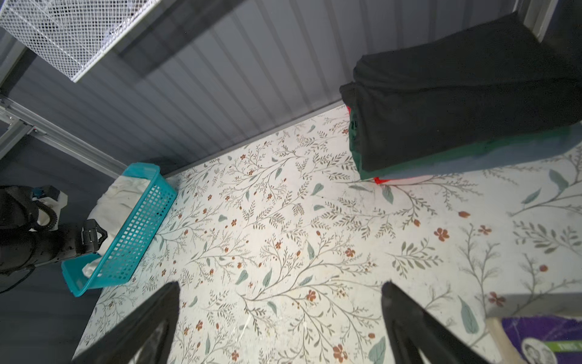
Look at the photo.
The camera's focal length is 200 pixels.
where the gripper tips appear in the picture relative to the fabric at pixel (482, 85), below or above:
below
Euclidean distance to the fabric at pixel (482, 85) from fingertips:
36 cm
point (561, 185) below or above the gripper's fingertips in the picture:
above
